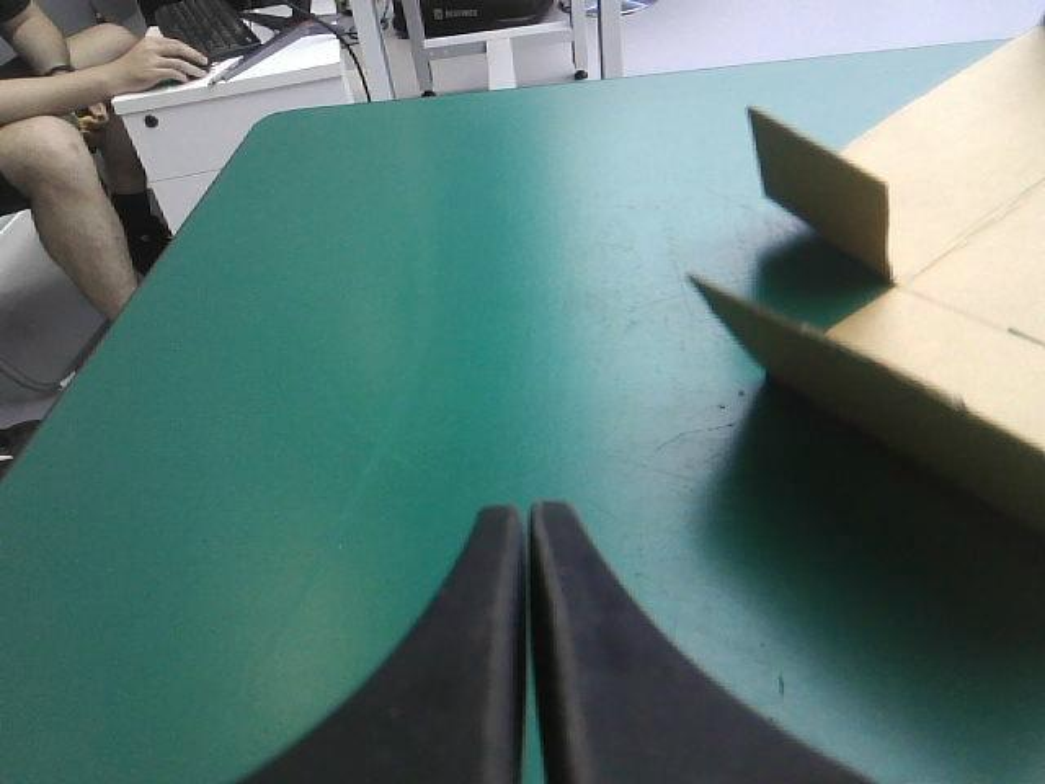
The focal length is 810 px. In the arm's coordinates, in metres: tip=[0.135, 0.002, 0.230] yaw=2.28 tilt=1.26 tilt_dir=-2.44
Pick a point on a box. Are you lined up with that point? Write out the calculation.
Box: at (934, 196)
Going straight down, the gripper lands: below the picture
Error right in the picture ≈ 0.240 m
Error up in the picture ≈ 0.333 m
Picture right, in the arm's axes = (cos(yaw), sin(yaw)) = (cos(2.28), sin(2.28)) = (-0.651, 0.759)
Picture up, in the arm's axes = (-sin(yaw), cos(yaw)) = (-0.759, -0.651)
Move = error right × picture right + error up × picture up = 0.240 × (-0.651, 0.759) + 0.333 × (-0.759, -0.651) = (-0.409, -0.035) m
Goal = tip + move = (0.135, 0.002) + (-0.409, -0.035) = (-0.274, -0.033) m
Length of the move = √((-0.409)² + (-0.035)²) = 0.410 m
Lined up (within 0.02 m)? 0.410 ≥ 0.02, so no
